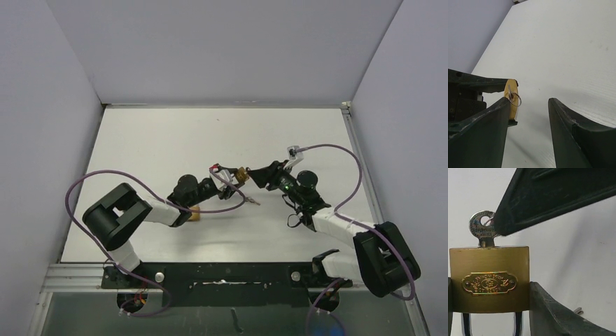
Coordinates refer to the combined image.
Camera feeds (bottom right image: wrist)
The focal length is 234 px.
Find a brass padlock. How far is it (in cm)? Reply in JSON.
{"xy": [490, 278], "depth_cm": 13.6}
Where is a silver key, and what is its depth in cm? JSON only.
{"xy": [482, 228], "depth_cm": 13.8}
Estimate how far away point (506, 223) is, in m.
0.134
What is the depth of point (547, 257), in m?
0.333
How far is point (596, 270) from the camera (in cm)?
30.1
